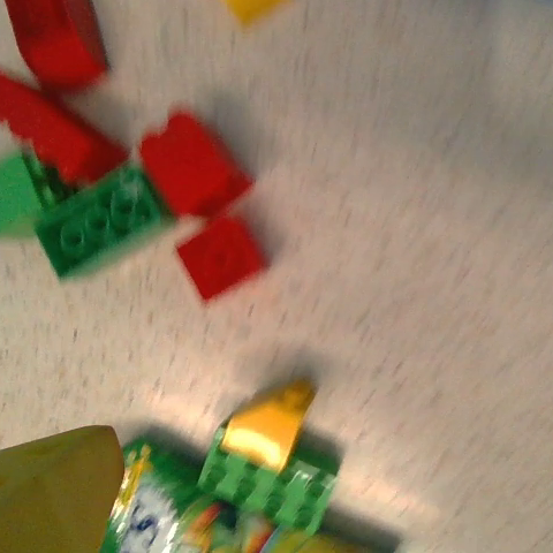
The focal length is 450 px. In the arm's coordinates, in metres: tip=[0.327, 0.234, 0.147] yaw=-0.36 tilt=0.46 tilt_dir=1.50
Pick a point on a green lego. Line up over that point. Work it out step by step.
Green lego: pixel (293, 498)
Going straight down, the gripper lands at: (378, 344)
Gap right in the image: about -0.041 m
Gap up in the image: about -0.073 m
Image right, in the arm's axes = (cos(yaw), sin(yaw)) = (cos(-0.36), sin(-0.36)) = (0.936, -0.352)
Image up, in the arm's axes = (-sin(yaw), cos(yaw)) = (0.352, 0.936)
Move = gap right * image right + gap up * image up = -0.041 * (0.936, -0.352) + (-0.073) * (0.352, 0.936) = (-0.064, -0.054) m
Goal = tip + move = (0.327, 0.234) + (-0.064, -0.054) = (0.263, 0.180) m
Distance to move = sqrt((-0.064)^2 + (-0.054)^2) = 0.084 m
Lined up before the move (within 0.02 m)? 0.084 >= 0.02, so no
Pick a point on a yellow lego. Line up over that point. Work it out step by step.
Yellow lego: pixel (262, 432)
Going straight down, the gripper lands at: (378, 344)
Gap right in the image: about -0.051 m
Gap up in the image: about -0.036 m
Image right, in the arm's axes = (cos(yaw), sin(yaw)) = (cos(-0.36), sin(-0.36)) = (0.936, -0.352)
Image up, in the arm's axes = (-sin(yaw), cos(yaw)) = (0.352, 0.936)
Move = gap right * image right + gap up * image up = -0.051 * (0.936, -0.352) + (-0.036) * (0.352, 0.936) = (-0.060, -0.016) m
Goal = tip + move = (0.327, 0.234) + (-0.060, -0.016) = (0.267, 0.218) m
Distance to move = sqrt((-0.060)^2 + (-0.016)^2) = 0.062 m
Lined up before the move (within 0.02 m)? 0.062 >= 0.02, so no
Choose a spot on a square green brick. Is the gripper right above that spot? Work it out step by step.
Square green brick: pixel (8, 195)
Going straight down, the gripper lands at: (378, 344)
Gap right in the image: about -0.175 m
Gap up in the image: about 0.074 m
Image right, in the arm's axes = (cos(yaw), sin(yaw)) = (cos(-0.36), sin(-0.36)) = (0.936, -0.352)
Image up, in the arm's axes = (-sin(yaw), cos(yaw)) = (0.352, 0.936)
Move = gap right * image right + gap up * image up = -0.175 * (0.936, -0.352) + 0.074 * (0.352, 0.936) = (-0.138, 0.131) m
Goal = tip + move = (0.327, 0.234) + (-0.138, 0.131) = (0.189, 0.365) m
Distance to move = sqrt((-0.138)^2 + 0.131^2) = 0.190 m
Lined up (within 0.02 m)? 0.190 >= 0.02, so no
